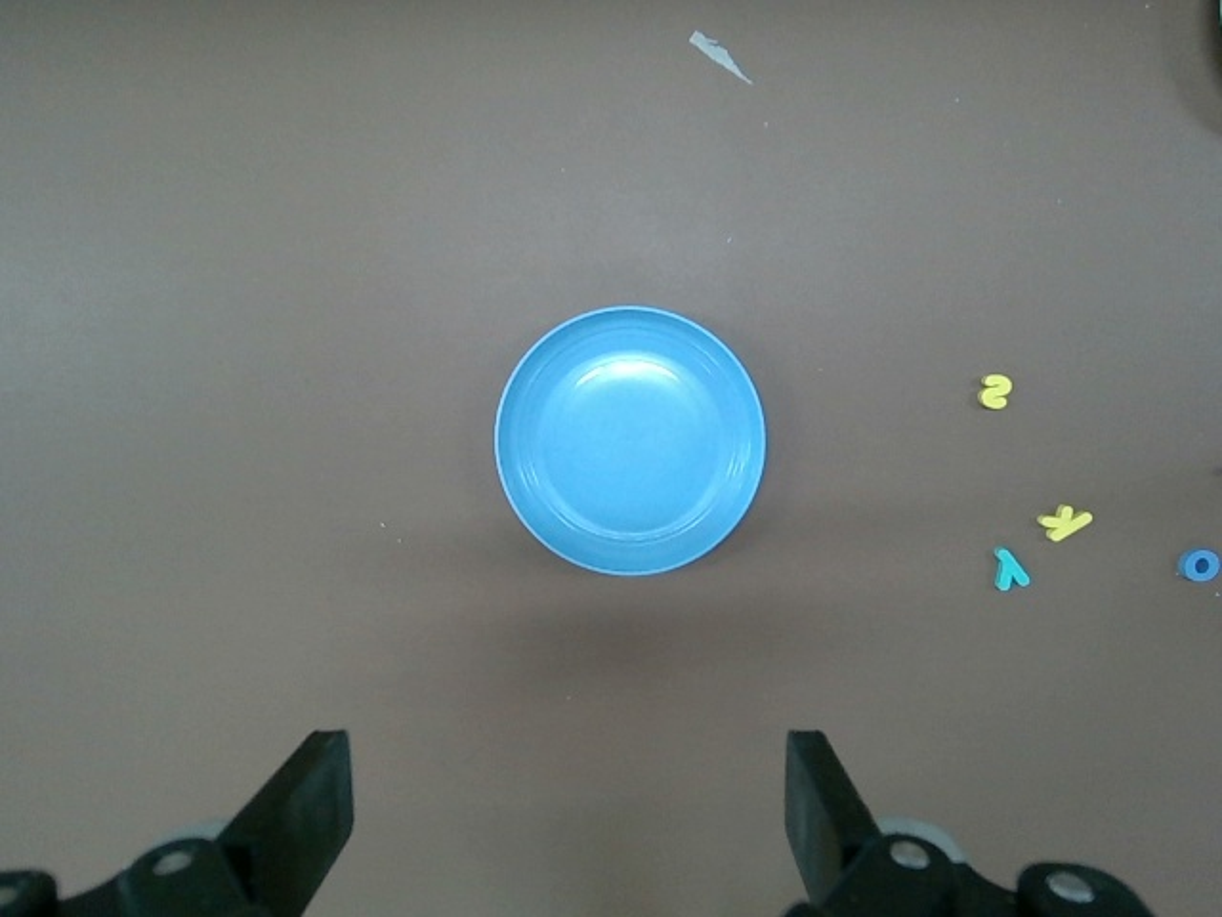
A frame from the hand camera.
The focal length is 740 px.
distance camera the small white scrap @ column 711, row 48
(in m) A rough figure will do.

~0.53 meters

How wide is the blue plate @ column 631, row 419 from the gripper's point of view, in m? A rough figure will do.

~0.20 meters

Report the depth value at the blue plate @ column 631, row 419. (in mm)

~559 millimeters

